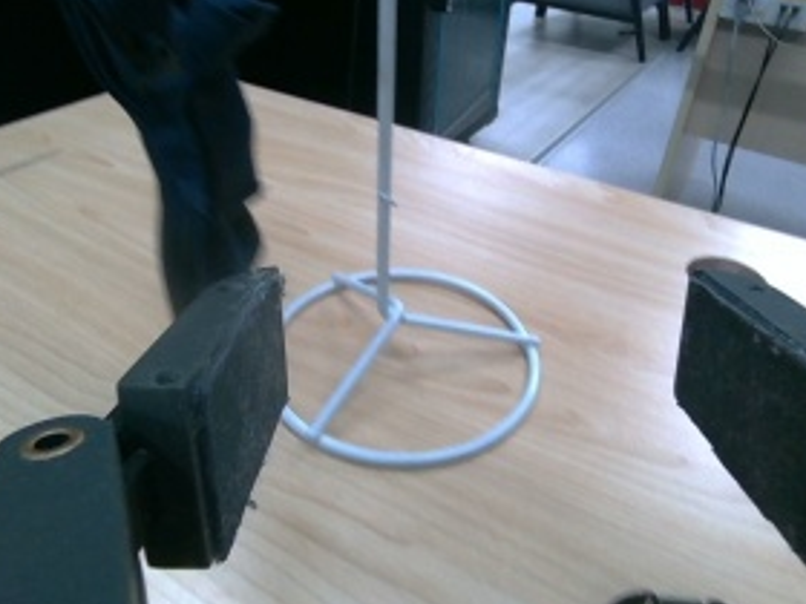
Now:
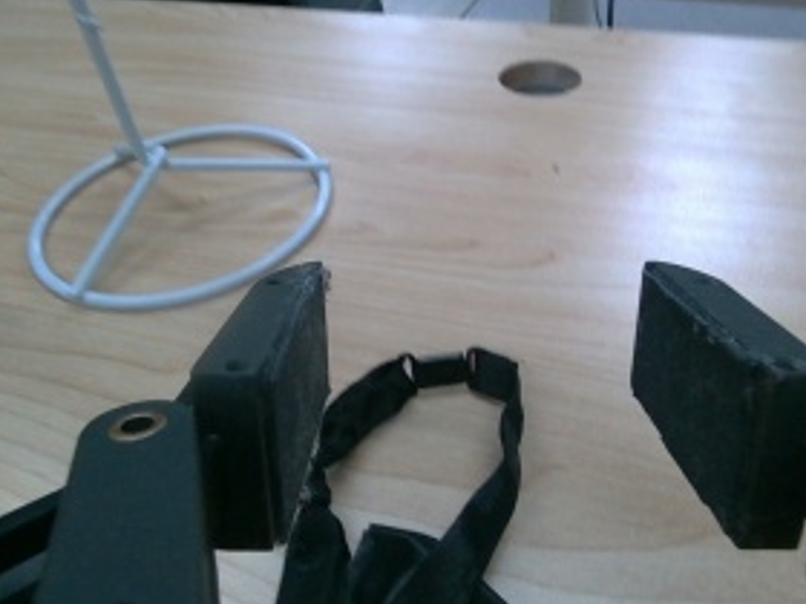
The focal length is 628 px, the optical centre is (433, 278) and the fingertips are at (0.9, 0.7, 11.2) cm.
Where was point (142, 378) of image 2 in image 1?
[375, 544]
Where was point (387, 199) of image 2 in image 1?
[593, 391]
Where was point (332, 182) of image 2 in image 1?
[540, 360]
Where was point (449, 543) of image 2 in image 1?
out of view
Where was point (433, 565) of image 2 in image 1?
out of view
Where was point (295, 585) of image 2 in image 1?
out of view
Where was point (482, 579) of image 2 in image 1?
out of view
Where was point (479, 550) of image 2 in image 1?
out of view
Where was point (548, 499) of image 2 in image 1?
out of view
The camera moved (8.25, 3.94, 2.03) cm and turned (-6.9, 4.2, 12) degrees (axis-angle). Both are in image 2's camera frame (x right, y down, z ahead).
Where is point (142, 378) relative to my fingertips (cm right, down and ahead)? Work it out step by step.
Same point in image 1: (375, 544)
Lens distortion: small
With the camera's turn undone = (375, 544) rotated by (6.9, -4.2, -12) degrees = (379, 471)
Shift in x = 379 - 142 = 237 px
Pixels from centre = 379 - 433 = -54 px
Depth = (focal length · move right - pixels from centre · move ahead) / shift = (628 · 8.25 - (-54) · 2.03) / 237 = (5181 - (-109.62)) / 237 = 5290.62 / 237 = 22.3 cm
Right of the camera = (x - centre x) · depth / focal length = (142 - 433) · 22.3 / 628 = -10.3 cm
Down from the camera = (y - centre y) · depth / focal length = (378 - 278) · 22.3 / 628 = 3.6 cm
From the fingertips = (right, down, depth) - fingertips = (-10.3, 3.6, 22.3) - (0.9, 0.7, 11.2) = (-11.2, 2.9, 11.1) cm
If I closed now, would that point be between the fingertips? no
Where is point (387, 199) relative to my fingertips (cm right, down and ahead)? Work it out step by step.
Same point in image 1: (593, 391)
Lens distortion: small
With the camera's turn undone = (593, 391) rotated by (6.9, -4.2, -12) degrees = (555, 284)
Shift in x = 555 - 387 = 168 px
Pixels from centre = 555 - 433 = 122 px
Depth = (focal length · move right - pixels from centre · move ahead) / shift = (628 · 8.25 - 122 · 2.03) / 168 = (5181 - 247.66) / 168 = 4933.34 / 168 = 29.4 cm
Right of the camera = (x - centre x) · depth / focal length = (387 - 433) · 29.4 / 628 = -2.2 cm
Down from the camera = (y - centre y) · depth / focal length = (199 - 278) · 29.4 / 628 = -3.7 cm
From the fingertips = (right, down, depth) - fingertips = (-2.2, -3.7, 29.4) - (0.9, 0.7, 11.2) = (-3.1, -4.4, 18.2) cm
If I closed now, would that point be between the fingertips? no
